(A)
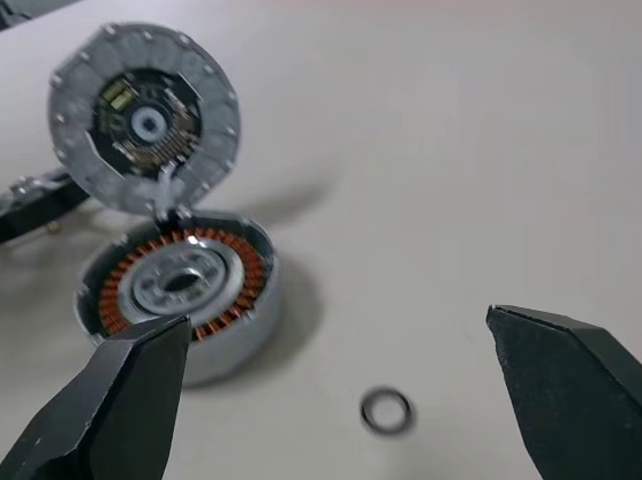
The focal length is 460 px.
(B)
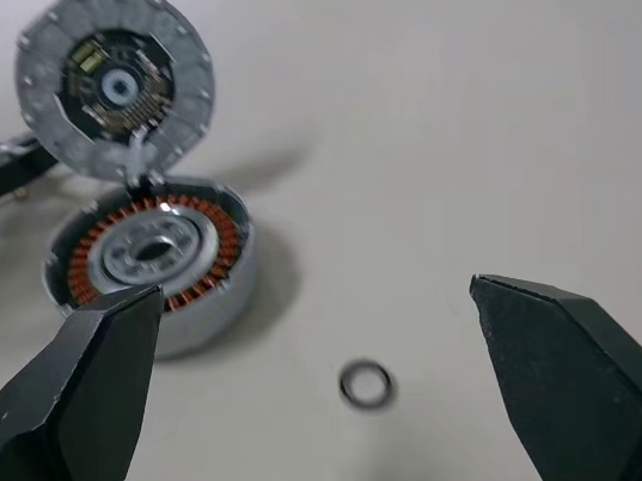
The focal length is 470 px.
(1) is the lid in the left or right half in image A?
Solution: left
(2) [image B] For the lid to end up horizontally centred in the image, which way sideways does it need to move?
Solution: right
